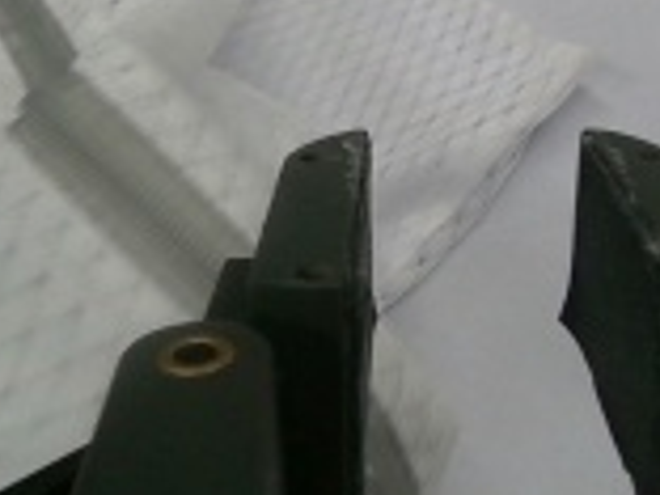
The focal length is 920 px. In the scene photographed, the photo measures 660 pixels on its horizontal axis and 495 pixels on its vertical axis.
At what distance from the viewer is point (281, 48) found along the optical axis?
0.807ft

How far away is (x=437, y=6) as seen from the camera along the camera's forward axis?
23.8 centimetres

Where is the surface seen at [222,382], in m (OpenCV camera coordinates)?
(-0.008, 0.010, 0.071)

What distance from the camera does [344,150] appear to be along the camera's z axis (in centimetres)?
10.7

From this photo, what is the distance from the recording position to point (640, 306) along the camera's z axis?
0.267ft

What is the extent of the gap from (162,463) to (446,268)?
146mm

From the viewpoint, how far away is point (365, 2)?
0.24m

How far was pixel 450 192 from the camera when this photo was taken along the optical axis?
21.3 centimetres

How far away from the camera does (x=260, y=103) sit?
0.23m

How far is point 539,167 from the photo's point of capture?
21.1 cm

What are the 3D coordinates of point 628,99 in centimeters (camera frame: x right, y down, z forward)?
(7.2, -3.6, 21.4)

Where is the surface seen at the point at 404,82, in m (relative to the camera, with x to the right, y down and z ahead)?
(0.019, -0.042, 0.229)

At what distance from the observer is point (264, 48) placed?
0.811ft
